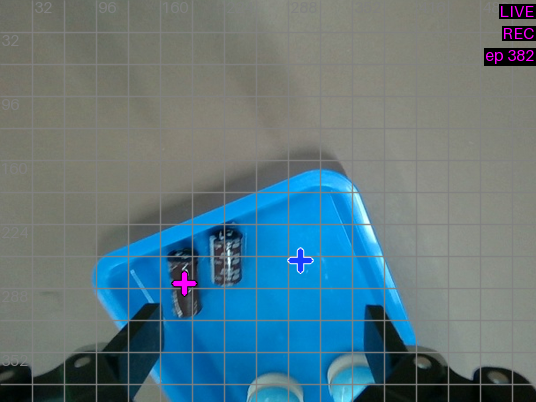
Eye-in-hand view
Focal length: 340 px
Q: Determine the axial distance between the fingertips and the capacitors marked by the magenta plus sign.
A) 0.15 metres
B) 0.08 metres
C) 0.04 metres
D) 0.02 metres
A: A)
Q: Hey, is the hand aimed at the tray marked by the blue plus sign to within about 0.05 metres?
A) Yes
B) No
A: A)
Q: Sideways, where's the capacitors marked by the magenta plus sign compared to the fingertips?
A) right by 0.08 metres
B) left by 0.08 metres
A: B)
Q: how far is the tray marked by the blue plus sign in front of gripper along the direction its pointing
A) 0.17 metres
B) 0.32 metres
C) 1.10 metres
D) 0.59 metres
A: A)
